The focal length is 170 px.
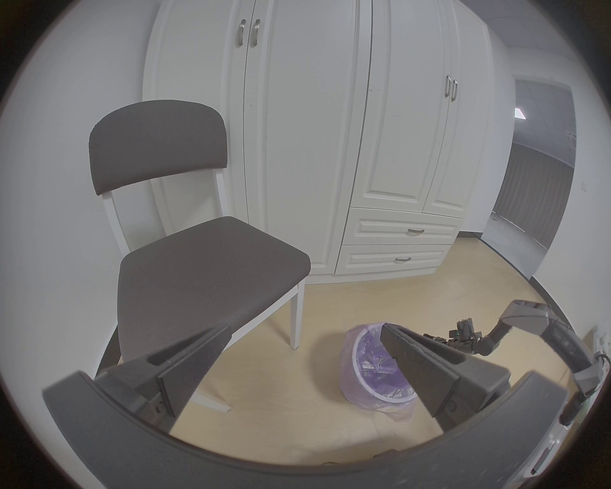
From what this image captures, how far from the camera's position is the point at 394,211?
67.6 cm

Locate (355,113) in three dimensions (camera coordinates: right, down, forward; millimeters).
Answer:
(173, -445, 452)

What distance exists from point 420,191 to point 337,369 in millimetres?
821

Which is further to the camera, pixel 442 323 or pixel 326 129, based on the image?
pixel 442 323

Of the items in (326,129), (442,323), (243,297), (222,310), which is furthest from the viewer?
(442,323)

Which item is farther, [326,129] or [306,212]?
[306,212]

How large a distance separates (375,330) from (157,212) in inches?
38.71

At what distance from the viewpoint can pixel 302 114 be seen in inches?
17.50

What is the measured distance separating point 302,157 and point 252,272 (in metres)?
0.425

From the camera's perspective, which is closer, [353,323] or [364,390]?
[364,390]

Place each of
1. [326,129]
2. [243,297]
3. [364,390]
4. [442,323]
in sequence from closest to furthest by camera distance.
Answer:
1. [243,297]
2. [364,390]
3. [326,129]
4. [442,323]

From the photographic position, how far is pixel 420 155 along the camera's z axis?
1.790 ft

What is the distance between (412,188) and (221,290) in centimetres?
78.9

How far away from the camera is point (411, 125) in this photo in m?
0.477

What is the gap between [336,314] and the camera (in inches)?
28.82

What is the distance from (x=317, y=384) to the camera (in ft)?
1.522

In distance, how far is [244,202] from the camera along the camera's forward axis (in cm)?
58.8

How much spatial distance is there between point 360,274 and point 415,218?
41.1 cm

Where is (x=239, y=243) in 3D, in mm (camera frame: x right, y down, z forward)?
(-159, -4, 383)

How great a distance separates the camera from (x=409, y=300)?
80.6cm

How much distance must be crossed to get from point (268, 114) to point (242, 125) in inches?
3.58

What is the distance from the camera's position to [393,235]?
74.8cm

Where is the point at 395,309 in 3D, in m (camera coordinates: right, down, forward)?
(0.469, 0.335, 0.753)
